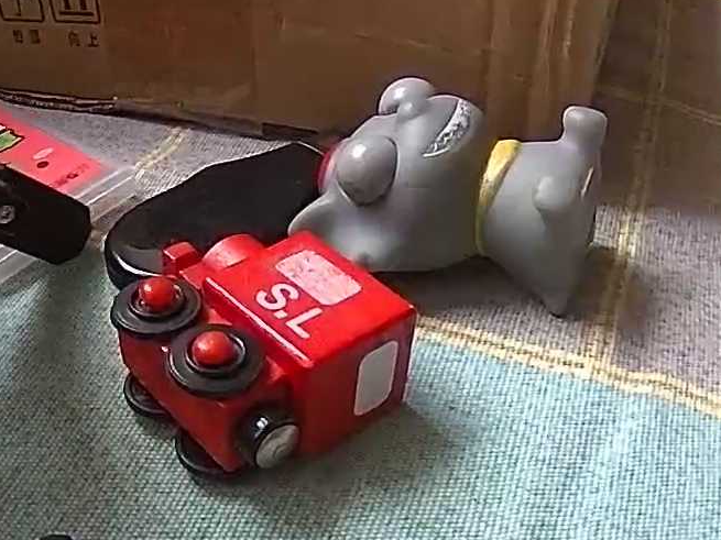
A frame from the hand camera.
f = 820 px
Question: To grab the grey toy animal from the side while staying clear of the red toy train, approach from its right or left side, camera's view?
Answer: right

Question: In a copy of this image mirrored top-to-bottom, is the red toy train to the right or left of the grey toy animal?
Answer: left

